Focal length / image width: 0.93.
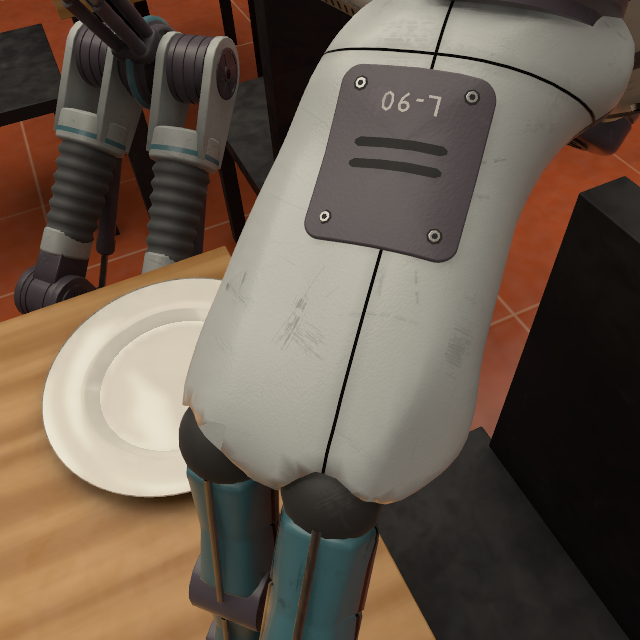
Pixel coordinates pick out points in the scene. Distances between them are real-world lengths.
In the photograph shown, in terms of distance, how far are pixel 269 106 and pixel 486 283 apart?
1.01m

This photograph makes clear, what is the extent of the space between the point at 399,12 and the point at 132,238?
6.045ft

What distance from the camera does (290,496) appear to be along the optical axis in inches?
5.09

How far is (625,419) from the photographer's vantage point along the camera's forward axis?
0.55 m

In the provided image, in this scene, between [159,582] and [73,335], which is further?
[73,335]

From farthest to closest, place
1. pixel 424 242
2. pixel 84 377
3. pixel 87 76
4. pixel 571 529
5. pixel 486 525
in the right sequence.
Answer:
1. pixel 87 76
2. pixel 486 525
3. pixel 571 529
4. pixel 84 377
5. pixel 424 242

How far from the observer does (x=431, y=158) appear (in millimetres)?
125

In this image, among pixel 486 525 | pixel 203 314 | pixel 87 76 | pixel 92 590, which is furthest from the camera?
pixel 87 76

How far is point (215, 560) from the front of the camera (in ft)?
0.51

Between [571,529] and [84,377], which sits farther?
[571,529]

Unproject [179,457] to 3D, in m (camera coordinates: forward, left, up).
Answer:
(0.546, 0.128, -0.125)

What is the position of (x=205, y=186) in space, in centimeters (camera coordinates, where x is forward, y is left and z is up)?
(101.6, 19.4, 22.6)

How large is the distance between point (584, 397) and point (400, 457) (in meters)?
0.54

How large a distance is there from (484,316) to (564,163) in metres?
2.10

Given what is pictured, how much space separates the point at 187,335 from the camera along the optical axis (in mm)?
650

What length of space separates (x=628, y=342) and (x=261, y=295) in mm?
469

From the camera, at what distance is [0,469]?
0.56 metres

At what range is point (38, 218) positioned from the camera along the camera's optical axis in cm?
194.9

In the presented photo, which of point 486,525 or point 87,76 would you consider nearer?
point 486,525

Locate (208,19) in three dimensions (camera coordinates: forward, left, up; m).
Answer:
(2.818, 0.523, 1.409)

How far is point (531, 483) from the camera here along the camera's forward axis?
30.21 inches

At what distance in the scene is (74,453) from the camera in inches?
21.64

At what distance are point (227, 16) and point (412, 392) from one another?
277.5 cm
